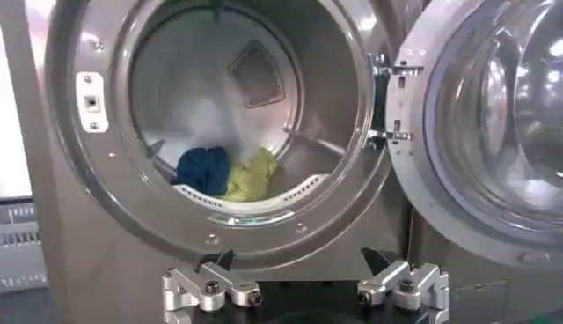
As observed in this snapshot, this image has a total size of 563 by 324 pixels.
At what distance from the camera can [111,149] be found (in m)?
0.133

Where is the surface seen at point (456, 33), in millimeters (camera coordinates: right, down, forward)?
(79, -59, 131)

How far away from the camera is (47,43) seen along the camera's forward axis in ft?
0.373

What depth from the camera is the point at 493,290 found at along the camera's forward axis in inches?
8.46

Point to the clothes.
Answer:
[227, 173]

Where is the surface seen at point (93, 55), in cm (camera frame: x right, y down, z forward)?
(-8.0, -4.6, 12.2)

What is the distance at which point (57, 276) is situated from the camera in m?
0.141

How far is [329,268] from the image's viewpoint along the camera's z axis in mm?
178

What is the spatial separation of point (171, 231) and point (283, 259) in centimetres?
6.3

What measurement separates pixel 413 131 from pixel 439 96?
20 mm

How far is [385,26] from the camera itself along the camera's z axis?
0.151 metres

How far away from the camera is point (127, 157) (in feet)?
0.445

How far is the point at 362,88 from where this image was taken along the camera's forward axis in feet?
0.518

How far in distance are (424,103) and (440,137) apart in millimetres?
20

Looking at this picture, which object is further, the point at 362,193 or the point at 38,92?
the point at 362,193

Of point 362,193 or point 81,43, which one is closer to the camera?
point 81,43

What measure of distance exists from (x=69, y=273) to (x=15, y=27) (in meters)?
0.110
